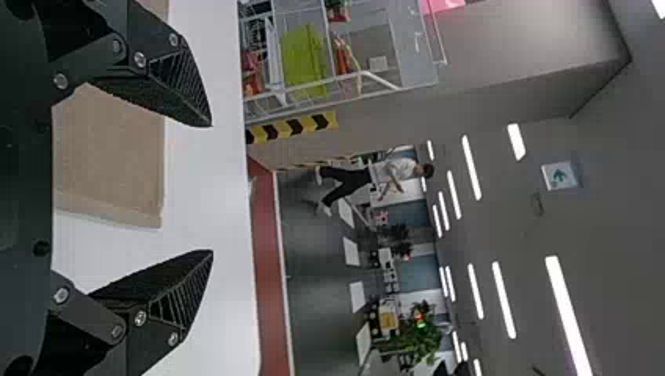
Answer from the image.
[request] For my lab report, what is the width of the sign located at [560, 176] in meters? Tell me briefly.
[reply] Probably around 0.23 meters.
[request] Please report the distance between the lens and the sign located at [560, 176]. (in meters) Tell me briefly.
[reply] Estimated at 2.91 meters.
